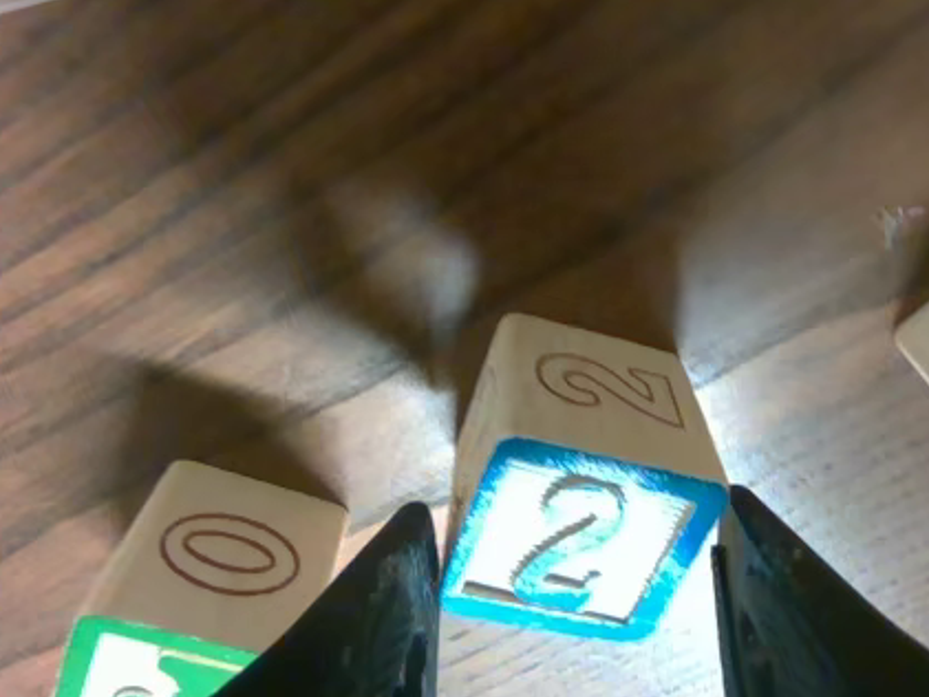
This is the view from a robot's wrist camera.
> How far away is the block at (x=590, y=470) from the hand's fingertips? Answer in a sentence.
The distance separating the block at (x=590, y=470) from the fingertips is 1.8 centimeters.
